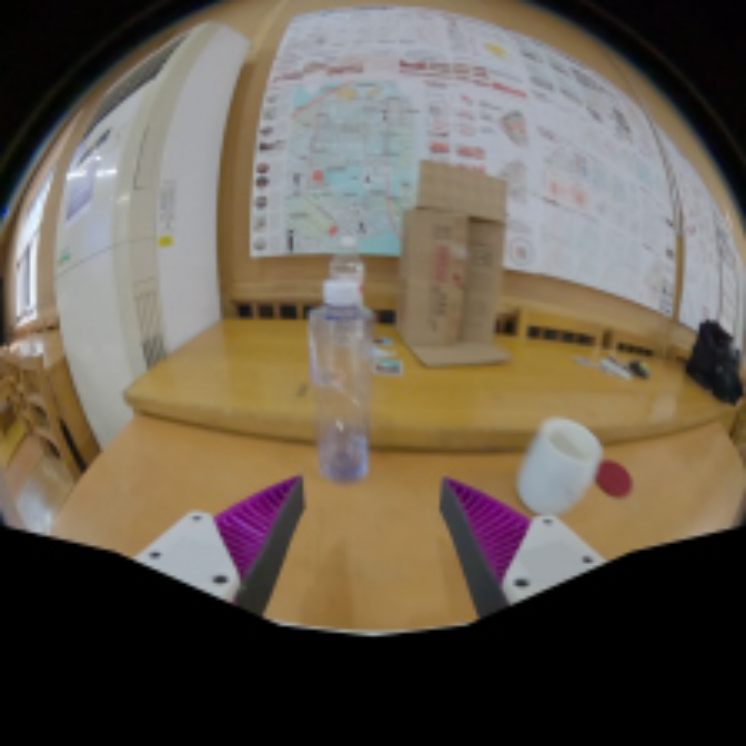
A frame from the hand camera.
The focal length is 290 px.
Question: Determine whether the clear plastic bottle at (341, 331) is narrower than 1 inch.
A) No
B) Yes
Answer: A) No

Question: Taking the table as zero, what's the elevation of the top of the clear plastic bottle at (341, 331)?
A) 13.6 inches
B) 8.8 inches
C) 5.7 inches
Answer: B) 8.8 inches

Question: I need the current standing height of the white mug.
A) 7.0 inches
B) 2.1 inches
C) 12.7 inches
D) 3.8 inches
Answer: D) 3.8 inches

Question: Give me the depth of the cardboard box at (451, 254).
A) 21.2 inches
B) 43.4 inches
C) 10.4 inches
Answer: A) 21.2 inches

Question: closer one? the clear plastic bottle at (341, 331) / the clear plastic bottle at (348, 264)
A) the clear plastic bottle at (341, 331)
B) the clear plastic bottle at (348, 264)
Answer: A) the clear plastic bottle at (341, 331)

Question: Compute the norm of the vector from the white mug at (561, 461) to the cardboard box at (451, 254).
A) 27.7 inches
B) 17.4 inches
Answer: B) 17.4 inches

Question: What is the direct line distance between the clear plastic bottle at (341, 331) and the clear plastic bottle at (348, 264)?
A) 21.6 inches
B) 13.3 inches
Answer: B) 13.3 inches

